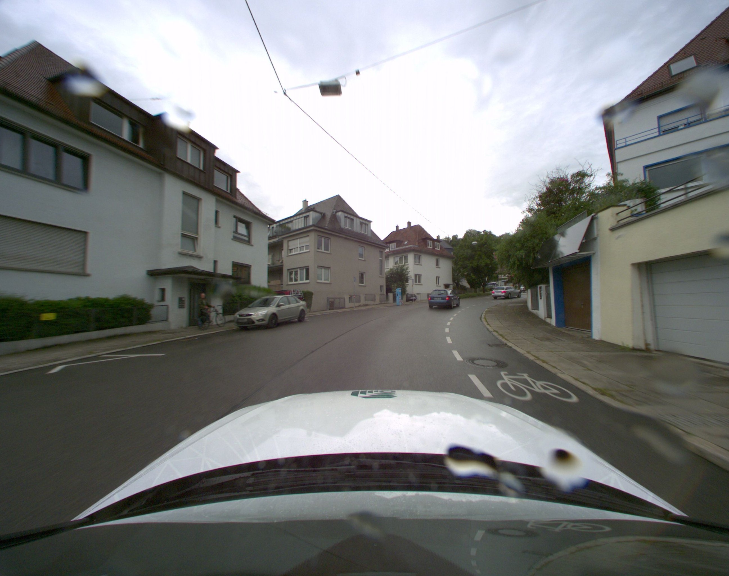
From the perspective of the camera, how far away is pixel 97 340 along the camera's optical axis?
958cm

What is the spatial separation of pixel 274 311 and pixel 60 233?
7794 mm

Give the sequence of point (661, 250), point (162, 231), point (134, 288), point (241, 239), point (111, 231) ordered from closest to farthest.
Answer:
point (661, 250) → point (111, 231) → point (134, 288) → point (162, 231) → point (241, 239)

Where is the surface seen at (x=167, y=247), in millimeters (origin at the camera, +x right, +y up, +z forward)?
(-9591, 1804, 12961)

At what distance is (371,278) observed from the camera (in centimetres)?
3312

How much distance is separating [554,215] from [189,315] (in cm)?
1756

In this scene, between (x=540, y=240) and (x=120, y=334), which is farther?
(x=540, y=240)

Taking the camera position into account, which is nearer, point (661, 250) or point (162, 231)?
point (661, 250)

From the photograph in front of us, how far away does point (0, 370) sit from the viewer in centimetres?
588

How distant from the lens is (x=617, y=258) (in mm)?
6912

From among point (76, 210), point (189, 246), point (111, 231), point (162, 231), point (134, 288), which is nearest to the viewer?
point (76, 210)

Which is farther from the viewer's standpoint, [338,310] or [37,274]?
[338,310]

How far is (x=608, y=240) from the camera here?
7.23 meters

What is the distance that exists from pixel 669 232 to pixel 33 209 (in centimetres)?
1757

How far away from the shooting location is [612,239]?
279 inches

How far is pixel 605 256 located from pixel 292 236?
2581 centimetres

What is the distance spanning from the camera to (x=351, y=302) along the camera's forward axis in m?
28.4

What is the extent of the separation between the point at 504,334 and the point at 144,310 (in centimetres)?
1414

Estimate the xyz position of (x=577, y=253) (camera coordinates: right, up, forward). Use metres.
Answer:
(5.98, 0.93, 7.85)

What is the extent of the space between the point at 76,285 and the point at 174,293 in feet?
10.3

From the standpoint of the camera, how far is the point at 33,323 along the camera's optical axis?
27.8 feet

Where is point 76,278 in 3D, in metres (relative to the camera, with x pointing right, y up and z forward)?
(-10.73, 0.30, 9.97)

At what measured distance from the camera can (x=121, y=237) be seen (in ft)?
37.4
